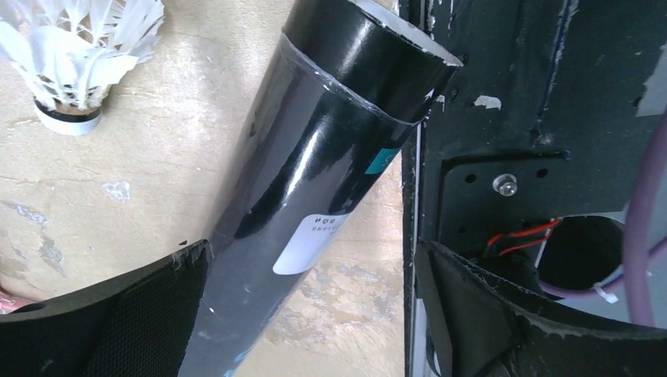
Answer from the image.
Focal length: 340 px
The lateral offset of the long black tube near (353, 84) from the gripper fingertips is 0.5 in right.
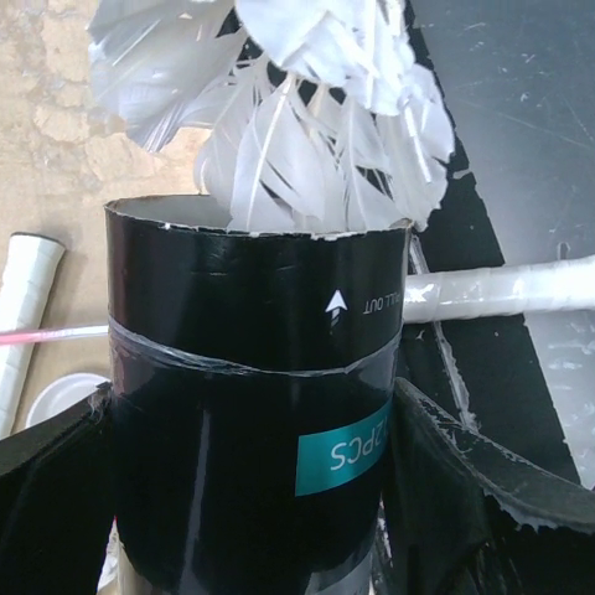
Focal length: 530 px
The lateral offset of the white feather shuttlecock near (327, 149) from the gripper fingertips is 0.6 in right.
